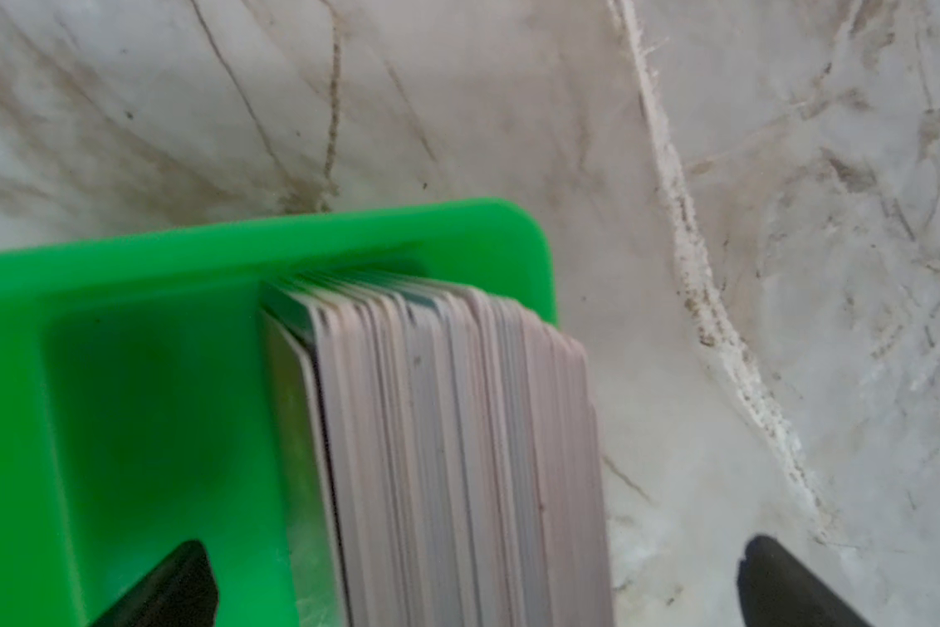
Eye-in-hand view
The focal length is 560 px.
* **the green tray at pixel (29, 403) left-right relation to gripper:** left
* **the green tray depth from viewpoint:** 4 inches
